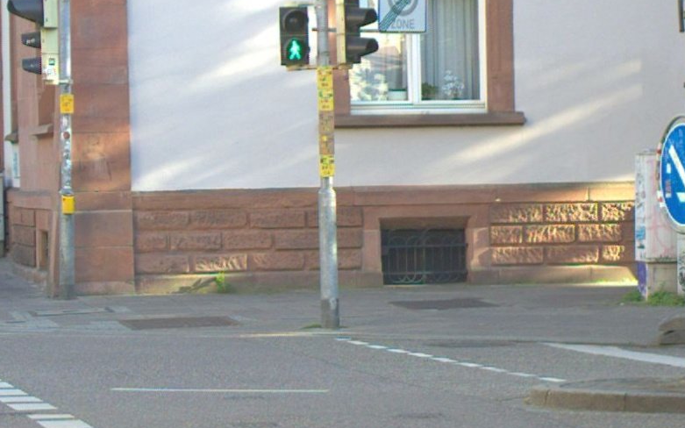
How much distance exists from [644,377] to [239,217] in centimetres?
1214

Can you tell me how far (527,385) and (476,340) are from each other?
619 centimetres

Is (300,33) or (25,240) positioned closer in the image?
(300,33)

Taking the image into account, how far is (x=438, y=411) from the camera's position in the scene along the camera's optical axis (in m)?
17.2

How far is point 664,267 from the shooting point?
2994cm

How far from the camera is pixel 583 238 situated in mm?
33344

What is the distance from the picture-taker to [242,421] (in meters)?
16.8

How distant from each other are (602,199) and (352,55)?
10.6 feet

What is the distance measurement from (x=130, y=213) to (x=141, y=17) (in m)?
2.10

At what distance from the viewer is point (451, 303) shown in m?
30.2

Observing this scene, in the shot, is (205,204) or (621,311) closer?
(621,311)

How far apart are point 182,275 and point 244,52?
2.50 metres

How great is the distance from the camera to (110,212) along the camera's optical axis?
32.2 m

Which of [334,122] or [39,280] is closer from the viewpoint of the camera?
[334,122]

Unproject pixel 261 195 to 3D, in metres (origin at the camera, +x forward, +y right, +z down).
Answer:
(32.62, -0.87, -0.20)

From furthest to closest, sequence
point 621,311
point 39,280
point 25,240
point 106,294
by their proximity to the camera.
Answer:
point 25,240 → point 39,280 → point 106,294 → point 621,311

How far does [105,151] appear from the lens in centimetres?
3218

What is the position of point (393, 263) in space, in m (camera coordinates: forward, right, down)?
(32.92, 0.56, 0.54)

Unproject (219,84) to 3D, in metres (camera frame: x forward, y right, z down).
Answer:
(32.58, -1.33, -1.39)

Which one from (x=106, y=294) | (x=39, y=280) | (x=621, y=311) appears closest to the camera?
(x=621, y=311)

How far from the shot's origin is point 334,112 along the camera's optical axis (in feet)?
108

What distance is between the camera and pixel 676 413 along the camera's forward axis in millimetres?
16852

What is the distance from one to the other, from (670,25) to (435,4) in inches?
238
